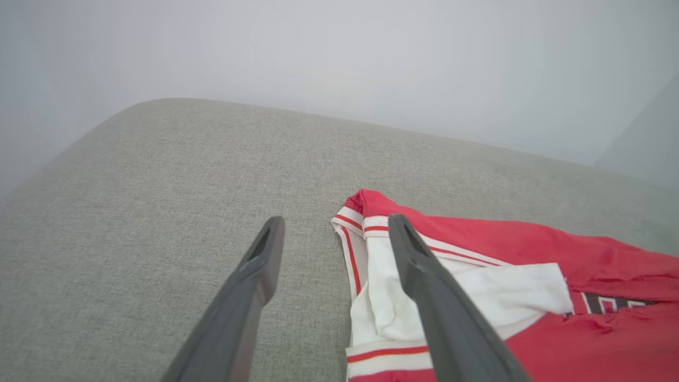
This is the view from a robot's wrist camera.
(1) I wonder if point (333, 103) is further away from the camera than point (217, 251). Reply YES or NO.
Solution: YES
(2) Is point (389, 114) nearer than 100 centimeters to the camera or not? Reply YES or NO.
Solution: YES
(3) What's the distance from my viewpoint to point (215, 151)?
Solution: ~31 centimeters
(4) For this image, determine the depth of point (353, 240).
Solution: ~22 centimeters
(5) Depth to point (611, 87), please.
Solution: ~53 centimeters
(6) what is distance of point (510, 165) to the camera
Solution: ~37 centimeters
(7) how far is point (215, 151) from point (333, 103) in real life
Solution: ~32 centimeters
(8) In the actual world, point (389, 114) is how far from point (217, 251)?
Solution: ~47 centimeters
